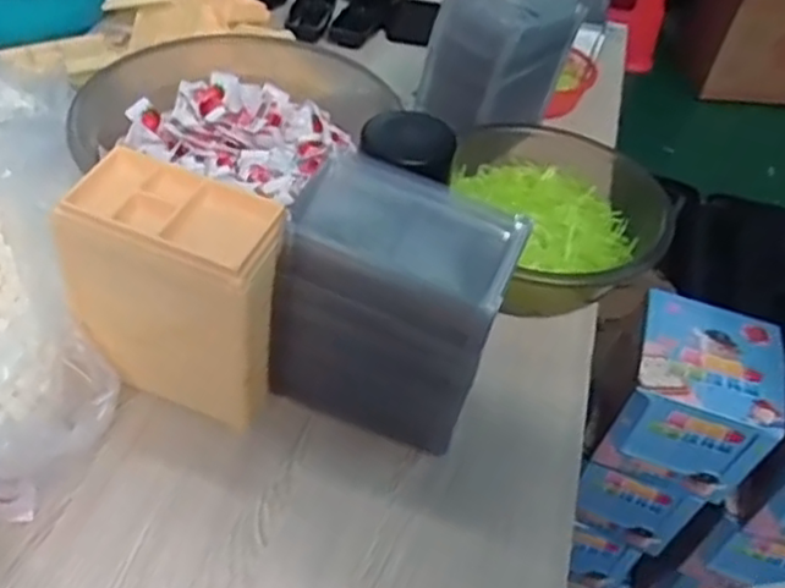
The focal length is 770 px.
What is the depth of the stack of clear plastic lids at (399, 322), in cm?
53.7
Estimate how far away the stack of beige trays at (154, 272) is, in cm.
53.7
